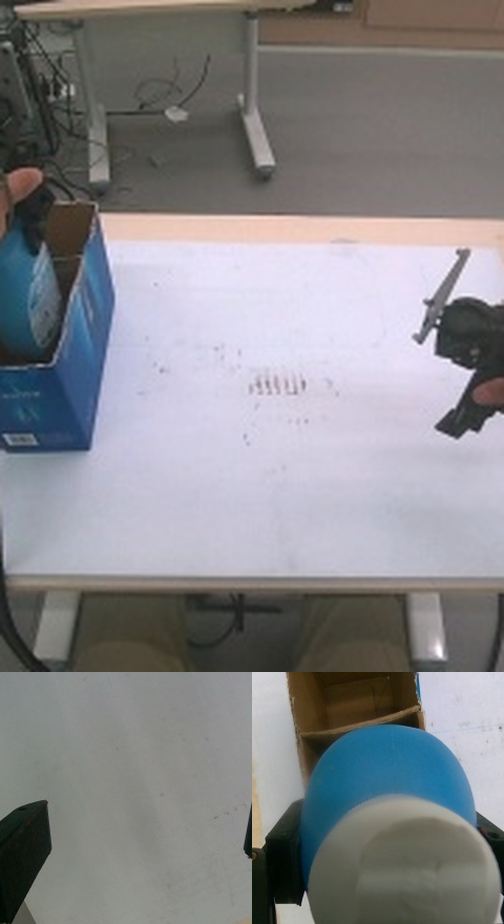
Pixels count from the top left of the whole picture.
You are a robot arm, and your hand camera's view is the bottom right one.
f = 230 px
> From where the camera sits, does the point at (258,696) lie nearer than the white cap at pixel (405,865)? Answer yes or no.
no
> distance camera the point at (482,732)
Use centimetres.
33.8 centimetres
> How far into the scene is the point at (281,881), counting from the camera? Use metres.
0.071 metres
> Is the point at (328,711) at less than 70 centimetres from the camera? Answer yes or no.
yes
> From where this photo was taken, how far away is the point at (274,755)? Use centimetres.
34.1 centimetres
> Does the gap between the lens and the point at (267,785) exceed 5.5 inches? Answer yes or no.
yes
